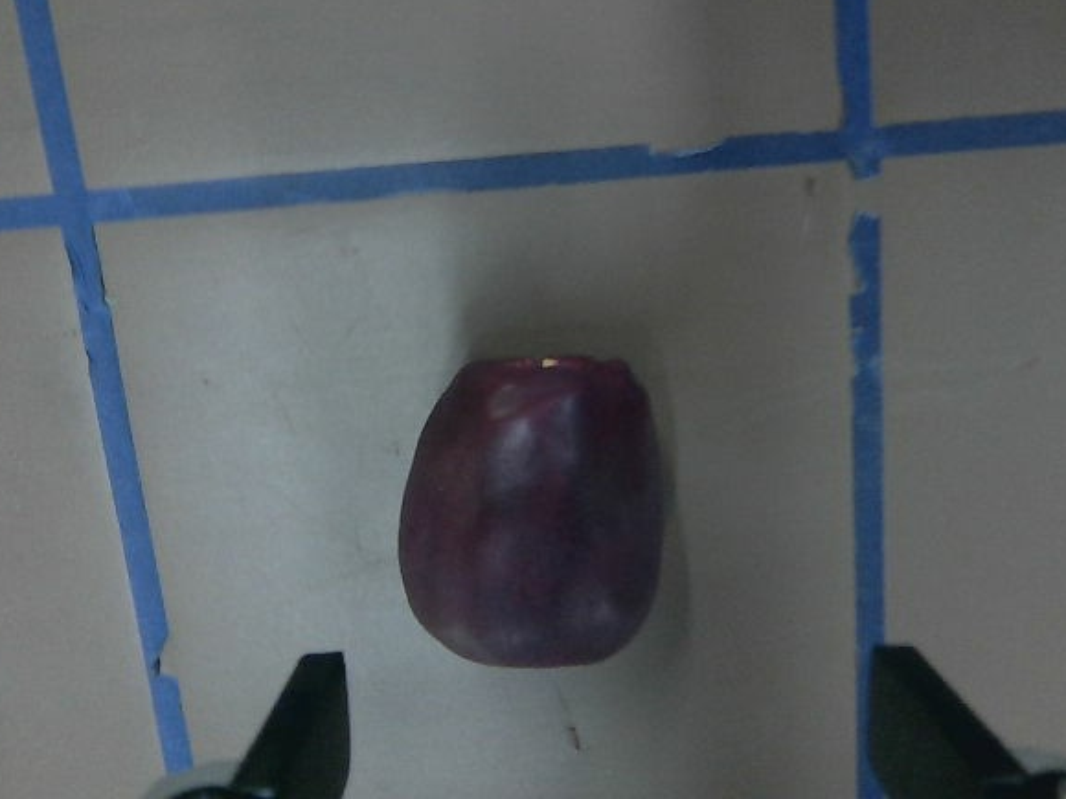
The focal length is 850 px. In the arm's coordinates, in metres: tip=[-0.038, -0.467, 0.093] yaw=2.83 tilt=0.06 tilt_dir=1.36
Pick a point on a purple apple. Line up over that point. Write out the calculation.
Purple apple: pixel (533, 495)
Going straight down, the gripper lands at: (584, 542)
Offset right in the picture ≈ -0.013 m
Offset up in the picture ≈ 0.013 m
Picture right, in the arm's axes = (cos(yaw), sin(yaw)) = (cos(2.83), sin(2.83)) = (-0.952, 0.307)
Picture up, in the arm's axes = (-sin(yaw), cos(yaw)) = (-0.307, -0.952)
Move = offset right * picture right + offset up * picture up = -0.013 * (-0.952, 0.307) + 0.013 * (-0.307, -0.952) = (0.008, -0.016) m
Target = tip + move = (-0.038, -0.467) + (0.008, -0.016) = (-0.030, -0.483) m
Distance to move = sqrt(0.008^2 + (-0.016)^2) = 0.018 m
Lined up before moving (within 0.02 m)? 0.018 < 0.02, so yes
